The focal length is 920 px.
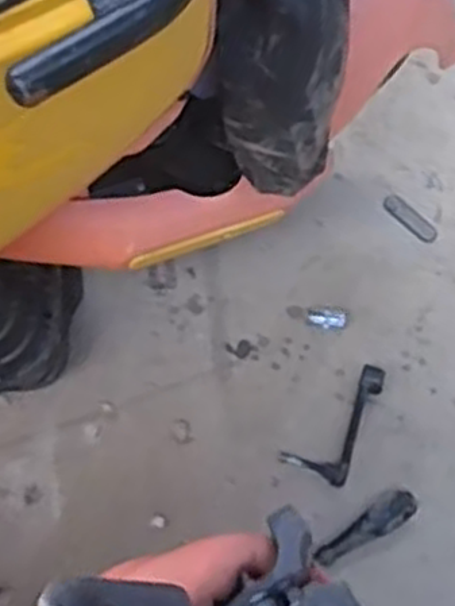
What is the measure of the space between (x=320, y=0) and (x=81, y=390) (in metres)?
0.55

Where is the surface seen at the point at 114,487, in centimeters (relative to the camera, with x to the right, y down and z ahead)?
(-11.0, 17.6, 92.3)

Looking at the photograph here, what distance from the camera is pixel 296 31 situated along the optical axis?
51.0 cm

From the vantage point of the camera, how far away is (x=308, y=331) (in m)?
0.99

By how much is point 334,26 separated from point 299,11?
35 millimetres

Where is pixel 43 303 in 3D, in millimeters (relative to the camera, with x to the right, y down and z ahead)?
(-169, -1, 856)

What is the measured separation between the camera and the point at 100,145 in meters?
0.54

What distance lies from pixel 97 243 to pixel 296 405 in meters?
0.33

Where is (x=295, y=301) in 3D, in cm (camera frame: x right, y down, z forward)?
(7.3, -0.3, 100.6)

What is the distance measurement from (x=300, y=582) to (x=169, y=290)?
64.7 centimetres

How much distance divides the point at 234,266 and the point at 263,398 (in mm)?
151

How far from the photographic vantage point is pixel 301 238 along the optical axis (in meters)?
1.04

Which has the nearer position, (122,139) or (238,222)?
(122,139)

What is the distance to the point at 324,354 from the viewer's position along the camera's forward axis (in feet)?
3.23

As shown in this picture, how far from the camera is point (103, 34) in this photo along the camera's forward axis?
1.224 feet

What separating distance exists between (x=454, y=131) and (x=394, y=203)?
127 millimetres

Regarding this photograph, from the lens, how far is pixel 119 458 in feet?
3.06

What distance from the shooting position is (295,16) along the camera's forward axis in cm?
50.3

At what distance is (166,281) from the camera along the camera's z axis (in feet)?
3.28
